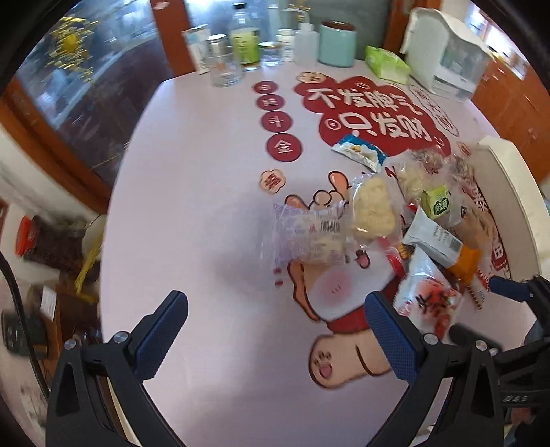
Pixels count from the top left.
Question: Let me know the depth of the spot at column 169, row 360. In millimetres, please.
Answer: 193 mm

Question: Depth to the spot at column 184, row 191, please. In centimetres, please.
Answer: 27.6 cm

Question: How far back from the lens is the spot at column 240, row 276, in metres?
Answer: 0.230 m

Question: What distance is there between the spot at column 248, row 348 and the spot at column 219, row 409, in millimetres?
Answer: 89 mm

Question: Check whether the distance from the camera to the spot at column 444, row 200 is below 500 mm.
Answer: Yes

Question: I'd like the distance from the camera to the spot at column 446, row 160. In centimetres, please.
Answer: 29.0 cm

